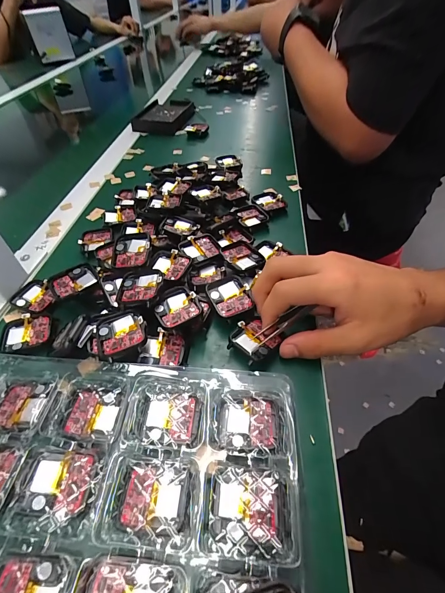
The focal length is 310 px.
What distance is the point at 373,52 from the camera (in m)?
0.41

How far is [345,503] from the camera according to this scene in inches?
12.26

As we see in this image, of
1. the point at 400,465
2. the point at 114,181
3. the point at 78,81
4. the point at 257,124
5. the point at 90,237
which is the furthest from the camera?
the point at 78,81

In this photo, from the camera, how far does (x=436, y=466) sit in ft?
0.99

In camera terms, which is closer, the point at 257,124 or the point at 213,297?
the point at 213,297

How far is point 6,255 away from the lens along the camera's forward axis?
0.30m

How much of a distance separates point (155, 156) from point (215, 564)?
550 millimetres

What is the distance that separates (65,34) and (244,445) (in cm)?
142.9

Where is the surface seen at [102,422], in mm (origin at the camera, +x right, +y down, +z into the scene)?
(-86, 90, 218)

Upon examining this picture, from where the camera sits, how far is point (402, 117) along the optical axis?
17.64 inches

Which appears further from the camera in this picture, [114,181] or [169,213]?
[114,181]

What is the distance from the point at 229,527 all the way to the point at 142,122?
25.46 inches

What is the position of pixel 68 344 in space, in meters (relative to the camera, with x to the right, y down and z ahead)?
(-0.118, 0.037, 0.234)

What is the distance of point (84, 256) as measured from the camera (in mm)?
345

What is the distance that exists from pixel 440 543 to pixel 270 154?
57.8cm

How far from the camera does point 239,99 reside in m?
0.74

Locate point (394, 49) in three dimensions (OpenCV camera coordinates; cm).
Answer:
(22.7, -32.7, 40.4)

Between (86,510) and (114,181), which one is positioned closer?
(86,510)

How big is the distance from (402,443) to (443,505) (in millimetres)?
56

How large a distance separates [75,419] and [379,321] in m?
0.23

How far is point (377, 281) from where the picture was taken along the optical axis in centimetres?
23.4

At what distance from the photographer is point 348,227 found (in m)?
0.67

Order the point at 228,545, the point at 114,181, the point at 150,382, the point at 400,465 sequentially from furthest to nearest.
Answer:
the point at 114,181 → the point at 400,465 → the point at 150,382 → the point at 228,545
